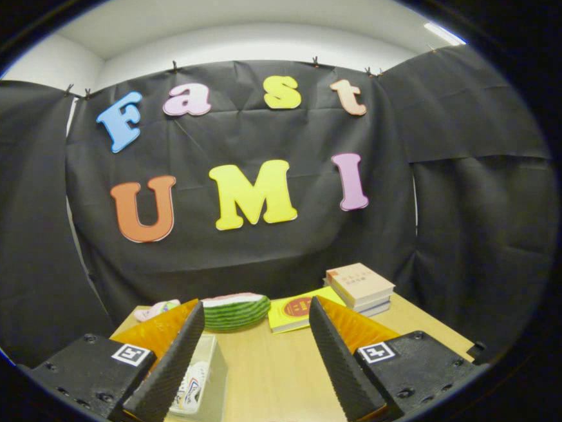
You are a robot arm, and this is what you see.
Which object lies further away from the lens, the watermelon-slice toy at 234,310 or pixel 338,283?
Pixel 338,283.
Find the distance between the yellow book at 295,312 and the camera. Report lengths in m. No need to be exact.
0.64 m.
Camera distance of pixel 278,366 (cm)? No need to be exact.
41 cm.
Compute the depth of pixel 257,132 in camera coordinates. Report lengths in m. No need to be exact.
0.85 m.
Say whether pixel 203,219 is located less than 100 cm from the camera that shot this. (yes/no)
Yes.
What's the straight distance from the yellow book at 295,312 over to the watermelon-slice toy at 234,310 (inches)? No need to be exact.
8 in.
